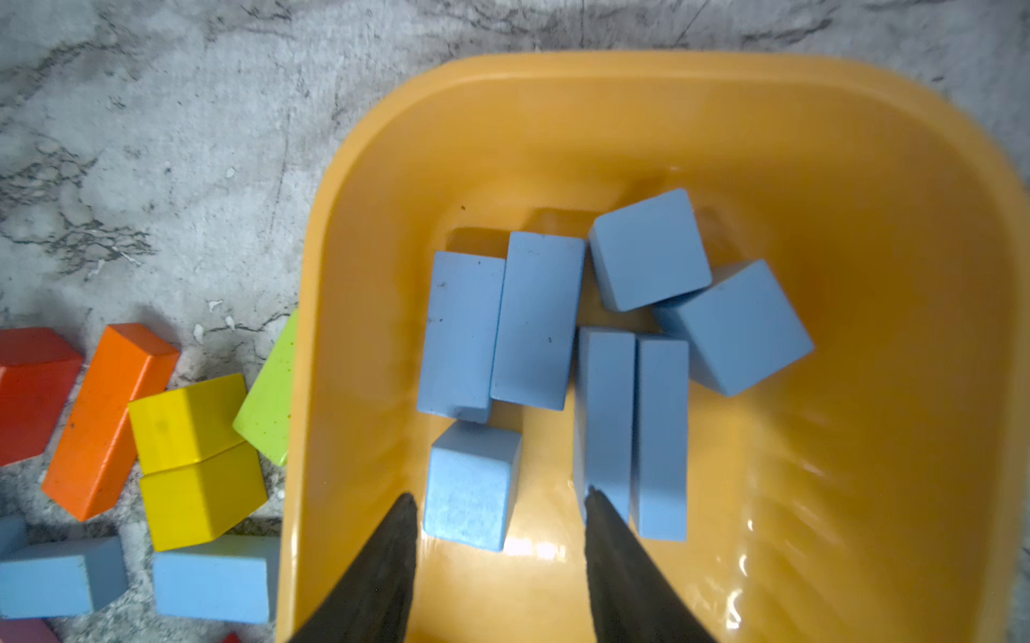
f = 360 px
Looking at the orange brick seen at (134, 360) and the blue block seen at (545, 260), the one further back is the orange brick.
The orange brick seen at (134, 360) and the yellow cube seen at (198, 499) sit about 7.3 cm from each other.
The real-world width of the blue block seen at (545, 260) is close to 2.8 cm.
Of the yellow cube seen at (198, 499) and the yellow tub, the more distant from the viewpoint is the yellow cube.
Taking depth into account, the yellow tub seen at (860, 467) and the blue block seen at (545, 260) are 11.0 cm apart.
